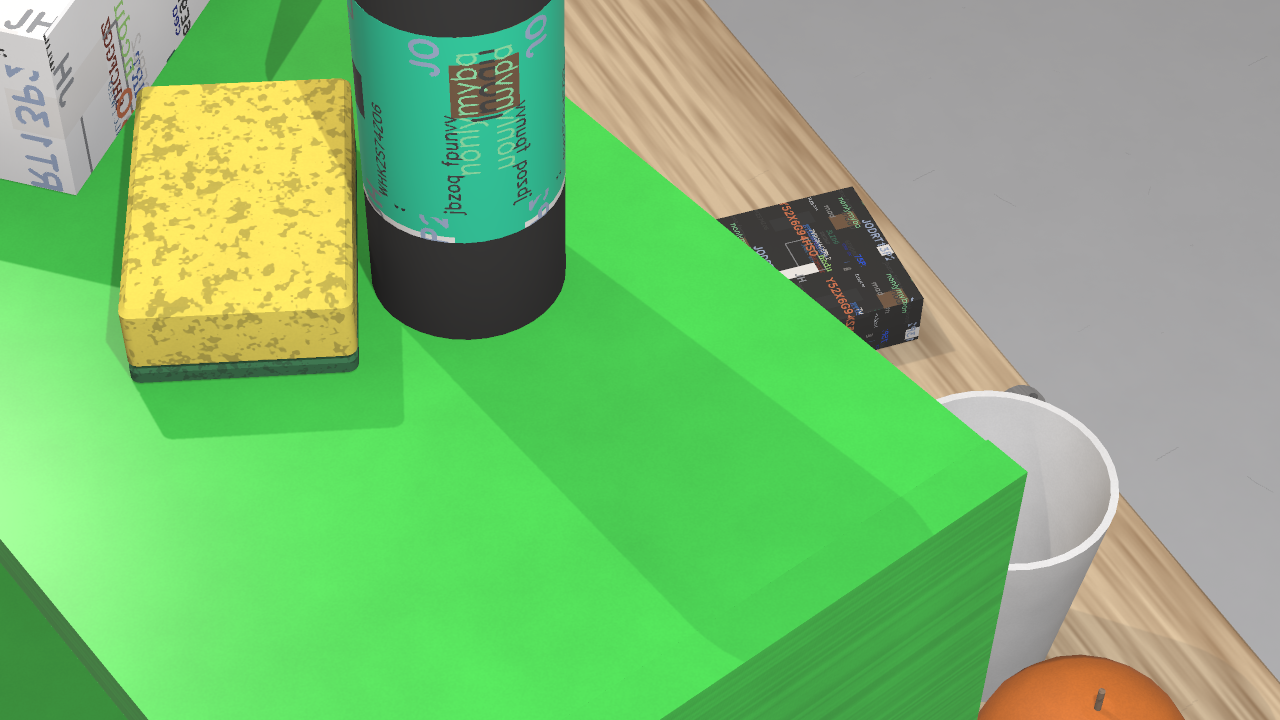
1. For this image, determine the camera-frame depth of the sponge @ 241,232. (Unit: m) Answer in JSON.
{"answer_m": 0.708}
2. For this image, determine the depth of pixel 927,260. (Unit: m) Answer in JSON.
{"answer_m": 2.224}
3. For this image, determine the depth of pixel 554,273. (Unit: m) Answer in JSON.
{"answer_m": 0.724}
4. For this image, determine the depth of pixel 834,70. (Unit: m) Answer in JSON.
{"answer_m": 2.412}
